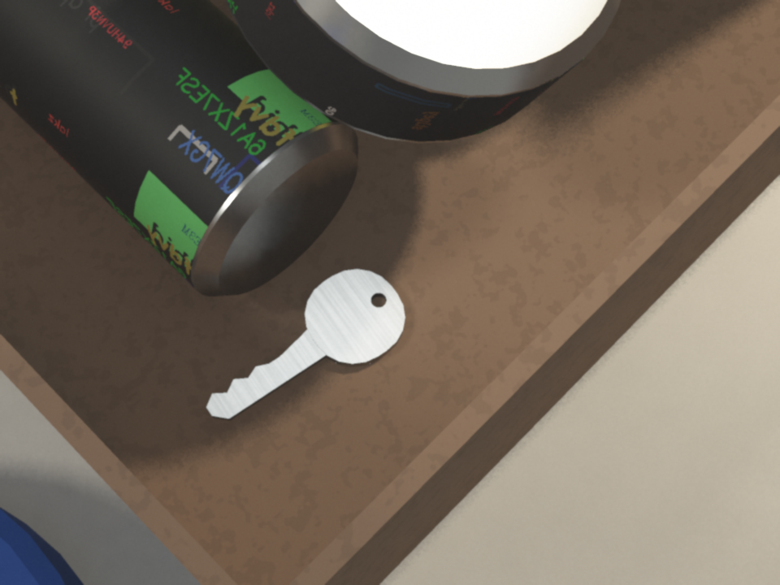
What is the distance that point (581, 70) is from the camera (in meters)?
0.334

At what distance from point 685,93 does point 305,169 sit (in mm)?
118

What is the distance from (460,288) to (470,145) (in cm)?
4.1

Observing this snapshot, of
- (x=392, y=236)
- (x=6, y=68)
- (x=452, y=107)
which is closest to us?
(x=452, y=107)

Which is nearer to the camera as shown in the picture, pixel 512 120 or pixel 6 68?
pixel 6 68

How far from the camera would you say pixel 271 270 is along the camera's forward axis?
0.989 ft

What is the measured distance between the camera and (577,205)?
1.050 feet

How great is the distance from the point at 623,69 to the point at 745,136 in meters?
0.093

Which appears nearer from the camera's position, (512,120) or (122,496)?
(122,496)

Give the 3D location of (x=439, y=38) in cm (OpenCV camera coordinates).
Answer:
(1.0, -4.9, 23.6)

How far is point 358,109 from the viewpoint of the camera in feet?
0.825

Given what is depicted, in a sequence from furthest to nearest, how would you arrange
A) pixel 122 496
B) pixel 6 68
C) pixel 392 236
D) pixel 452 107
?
pixel 392 236, pixel 6 68, pixel 452 107, pixel 122 496

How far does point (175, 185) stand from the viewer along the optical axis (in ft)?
0.884

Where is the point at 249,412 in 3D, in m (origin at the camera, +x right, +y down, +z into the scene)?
(-0.035, 0.029, 0.300)

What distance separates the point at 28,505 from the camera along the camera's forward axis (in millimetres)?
295

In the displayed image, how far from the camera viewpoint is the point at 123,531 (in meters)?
0.293

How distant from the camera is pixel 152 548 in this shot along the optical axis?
29.1 cm

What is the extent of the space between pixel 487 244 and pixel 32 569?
0.136 metres

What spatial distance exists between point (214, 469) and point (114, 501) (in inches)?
0.99

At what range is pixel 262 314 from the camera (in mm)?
309

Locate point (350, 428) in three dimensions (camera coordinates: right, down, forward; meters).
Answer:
(-0.010, 0.033, 0.299)
